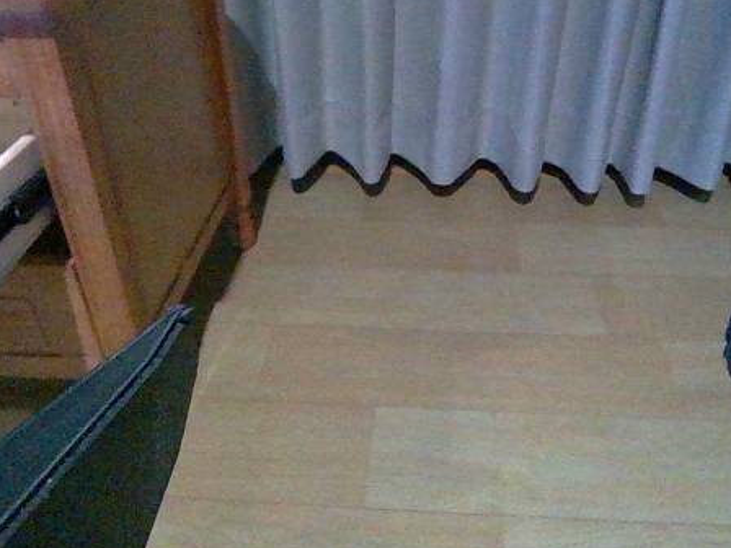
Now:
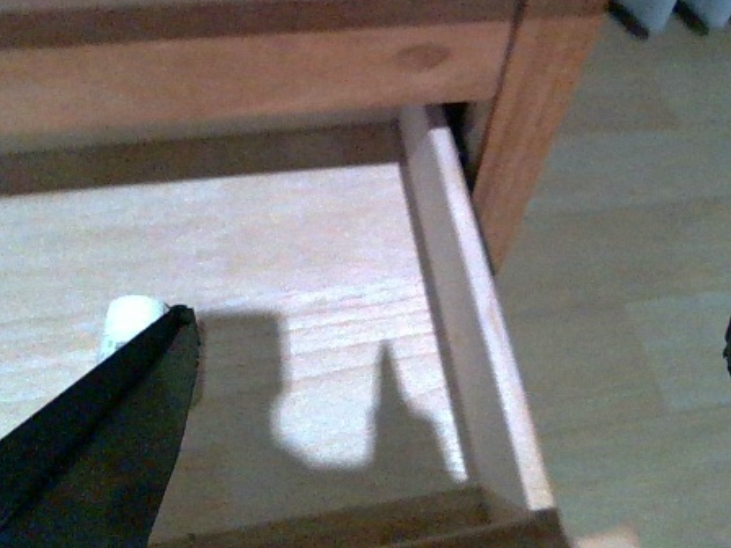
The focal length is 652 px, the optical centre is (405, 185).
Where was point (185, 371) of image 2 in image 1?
on the gripper
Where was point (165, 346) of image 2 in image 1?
on the gripper
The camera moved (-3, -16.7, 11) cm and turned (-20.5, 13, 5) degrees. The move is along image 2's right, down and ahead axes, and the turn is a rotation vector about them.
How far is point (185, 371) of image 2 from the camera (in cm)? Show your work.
In image 1: it moves with the camera, so can't triangulate
Depth ≈ 9.5 cm
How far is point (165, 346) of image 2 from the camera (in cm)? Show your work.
In image 1: it moves with the camera, so can't triangulate
Depth ≈ 8.8 cm
